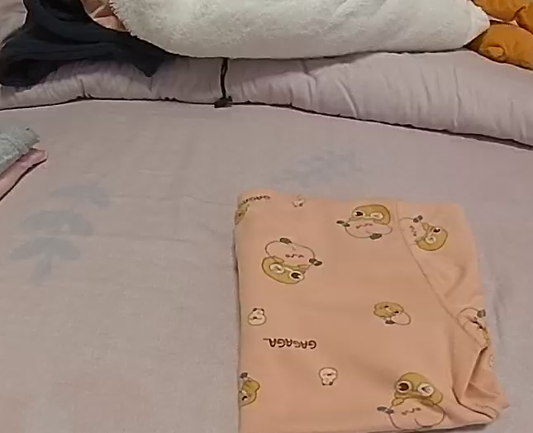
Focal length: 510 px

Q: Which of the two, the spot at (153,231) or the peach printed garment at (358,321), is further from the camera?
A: The spot at (153,231) is deeper.
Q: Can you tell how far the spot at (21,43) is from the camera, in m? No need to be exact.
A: 0.63 m or so.
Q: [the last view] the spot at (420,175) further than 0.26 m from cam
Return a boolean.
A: true
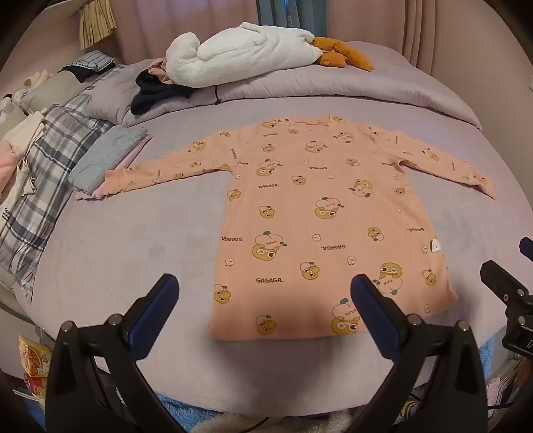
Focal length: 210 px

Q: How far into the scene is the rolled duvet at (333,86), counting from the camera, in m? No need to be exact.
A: The rolled duvet at (333,86) sits about 0.44 m away.
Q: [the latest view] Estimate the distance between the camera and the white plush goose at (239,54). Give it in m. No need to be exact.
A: I'd say 0.38 m.
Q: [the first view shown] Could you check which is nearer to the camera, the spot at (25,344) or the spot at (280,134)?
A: It's the spot at (25,344).
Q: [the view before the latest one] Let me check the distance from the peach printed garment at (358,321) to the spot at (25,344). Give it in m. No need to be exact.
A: roughly 0.25 m
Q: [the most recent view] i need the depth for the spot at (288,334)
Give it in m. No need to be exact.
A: Around 0.20 m.
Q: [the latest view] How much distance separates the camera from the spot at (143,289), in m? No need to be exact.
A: The depth is 0.25 m.
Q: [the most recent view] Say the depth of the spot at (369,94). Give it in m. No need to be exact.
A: Roughly 0.42 m from the viewpoint.
